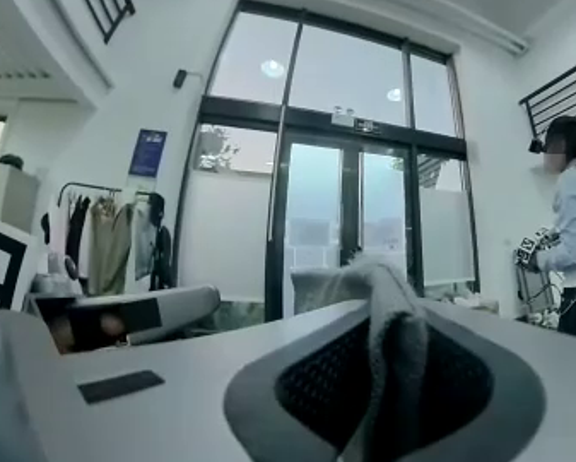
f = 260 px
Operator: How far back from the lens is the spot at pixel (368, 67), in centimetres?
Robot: 311.0 centimetres.
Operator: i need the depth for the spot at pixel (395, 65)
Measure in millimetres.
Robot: 3157 millimetres.
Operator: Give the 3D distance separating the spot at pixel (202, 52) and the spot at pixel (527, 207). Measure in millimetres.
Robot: 4850 millimetres.
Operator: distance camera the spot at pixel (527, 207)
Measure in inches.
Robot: 107.0 inches.
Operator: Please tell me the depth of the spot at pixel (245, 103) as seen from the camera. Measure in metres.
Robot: 2.875 metres.
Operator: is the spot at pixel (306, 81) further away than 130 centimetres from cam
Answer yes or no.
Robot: Yes.
